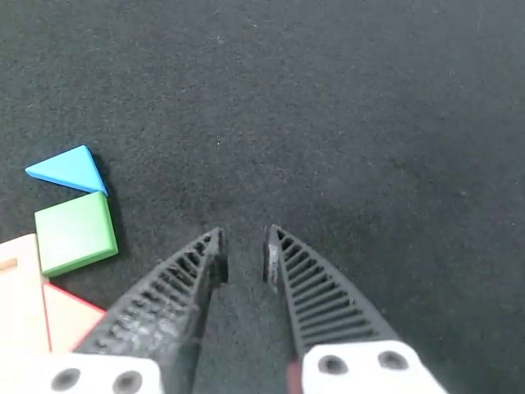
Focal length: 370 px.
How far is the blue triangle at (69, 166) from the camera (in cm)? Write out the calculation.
Physical size ≈ 2.2 cm
Edges: (65, 185), (75, 147)
Size in pixels = sqrt((75 - 65)^2 + (185 - 147)^2) = 39 px
Depth = focal length * physical size / size in pixels = 370 * 2.2 / 39 = 20.9 cm
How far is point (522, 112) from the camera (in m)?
0.21
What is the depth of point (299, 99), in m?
0.22
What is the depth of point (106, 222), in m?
0.19
